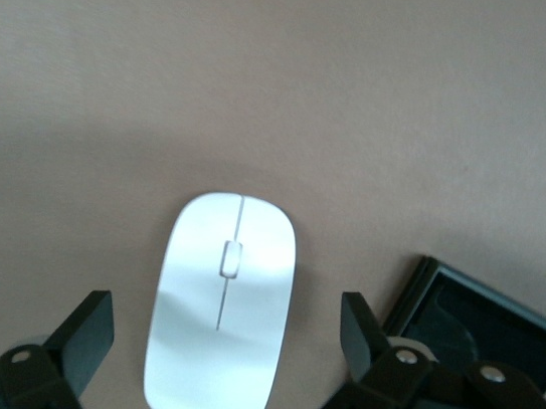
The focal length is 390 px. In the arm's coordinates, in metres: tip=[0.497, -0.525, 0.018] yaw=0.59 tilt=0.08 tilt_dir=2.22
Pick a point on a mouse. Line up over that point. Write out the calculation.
Mouse: pixel (218, 324)
Where the gripper would land: (227, 319)
Gap right in the image ≈ -0.004 m
Gap up in the image ≈ 0.000 m
Image right, in the arm's axes = (cos(yaw), sin(yaw)) = (cos(0.59), sin(0.59)) = (0.831, 0.556)
Image up, in the arm's axes = (-sin(yaw), cos(yaw)) = (-0.556, 0.831)
Move = gap right × image right + gap up × image up = -0.004 × (0.831, 0.556) + 0.000 × (-0.556, 0.831) = (-0.003, -0.002) m
Target = tip + move = (0.497, -0.525) + (-0.003, -0.002) = (0.494, -0.527) m
Distance to move = √((-0.003)² + (-0.002)²) = 0.004 m
Already lined up (within 0.02 m)? 0.004 < 0.02, so yes
